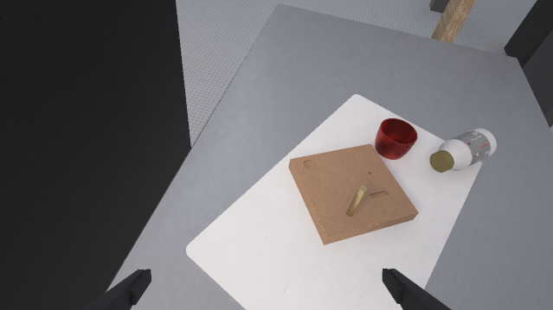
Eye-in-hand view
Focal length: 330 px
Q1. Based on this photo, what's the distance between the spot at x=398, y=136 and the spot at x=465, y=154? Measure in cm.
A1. 9.6

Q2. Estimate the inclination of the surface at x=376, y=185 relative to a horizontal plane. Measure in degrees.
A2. 0

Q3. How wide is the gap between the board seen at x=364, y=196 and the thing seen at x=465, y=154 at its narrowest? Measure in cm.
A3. 7.4

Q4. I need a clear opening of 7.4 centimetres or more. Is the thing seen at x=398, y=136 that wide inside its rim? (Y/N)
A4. N

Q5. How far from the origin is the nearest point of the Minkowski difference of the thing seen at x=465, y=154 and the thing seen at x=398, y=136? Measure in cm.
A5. 2.8

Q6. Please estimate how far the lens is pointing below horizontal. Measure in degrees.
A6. 49

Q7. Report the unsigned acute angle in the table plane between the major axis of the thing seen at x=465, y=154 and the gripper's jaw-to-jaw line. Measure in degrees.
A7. 29

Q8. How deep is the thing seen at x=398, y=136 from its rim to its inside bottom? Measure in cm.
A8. 3.2

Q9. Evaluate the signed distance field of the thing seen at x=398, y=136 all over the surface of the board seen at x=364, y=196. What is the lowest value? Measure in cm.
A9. 1.2

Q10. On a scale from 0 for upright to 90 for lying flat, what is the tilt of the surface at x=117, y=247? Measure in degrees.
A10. 0

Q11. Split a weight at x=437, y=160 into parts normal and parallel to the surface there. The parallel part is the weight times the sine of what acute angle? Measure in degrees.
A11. 90

